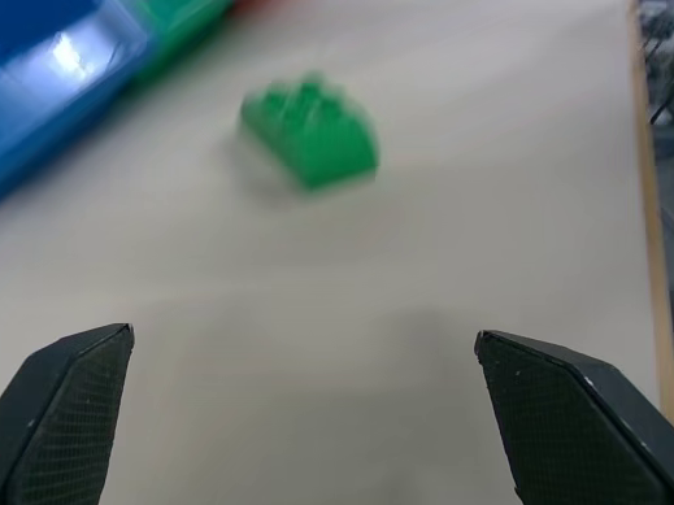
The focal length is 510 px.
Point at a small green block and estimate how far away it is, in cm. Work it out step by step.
Pixel: (316, 130)
Edge pixels: (283, 161), (346, 99)
Apparent size = √((346 - 283)² + (161 - 99)²) = 88 px
Physical size ≈ 3.5 cm
Depth = focal length · physical size / apparent size = 510 · 3.5 / 88 = 20.3 cm
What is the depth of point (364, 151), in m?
0.193
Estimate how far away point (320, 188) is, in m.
0.198
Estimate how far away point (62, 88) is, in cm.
20.0
